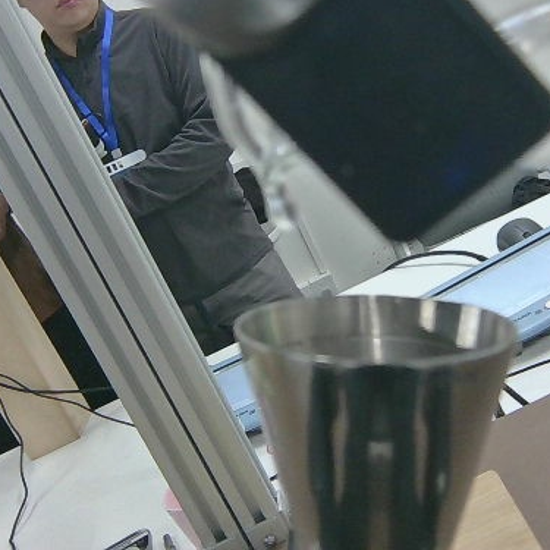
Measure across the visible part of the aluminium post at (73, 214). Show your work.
Actual size ≈ 6.4 cm
Edges: (31, 238), (115, 191)
Size in pixels = sqrt((115 - 31)^2 + (238 - 191)^2) = 96 px
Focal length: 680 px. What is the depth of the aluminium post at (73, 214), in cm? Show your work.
Distance from the camera = focal length * actual size / size in pixels = 680 * 6.4 / 96 = 45.3 cm
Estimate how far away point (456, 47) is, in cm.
13.3
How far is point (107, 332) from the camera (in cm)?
47.6
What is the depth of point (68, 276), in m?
0.47
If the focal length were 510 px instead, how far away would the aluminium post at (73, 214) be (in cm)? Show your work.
Distance from the camera = focal length * actual size / size in pixels = 510 * 6.4 / 96 = 34.0 cm
